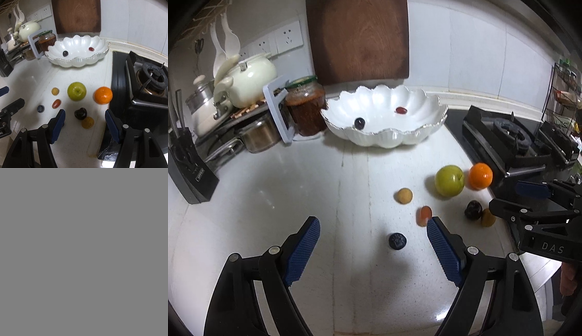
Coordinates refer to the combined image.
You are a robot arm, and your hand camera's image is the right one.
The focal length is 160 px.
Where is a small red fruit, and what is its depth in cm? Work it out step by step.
Pixel: (424, 216)
Edges: (423, 226), (427, 205)
Size in the image = √((427 - 423)² + (226 - 205)²) = 21 px
Actual size ≈ 2.8 cm
Depth = focal length × actual size / size in the image = 160 × 2.8 / 21 = 21.3 cm
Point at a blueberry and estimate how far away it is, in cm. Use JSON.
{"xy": [397, 240], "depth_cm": 17.9}
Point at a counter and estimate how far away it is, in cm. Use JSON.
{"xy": [272, 207], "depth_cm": 24.0}
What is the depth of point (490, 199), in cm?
21.5
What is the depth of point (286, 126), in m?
0.346
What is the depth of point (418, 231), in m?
0.197
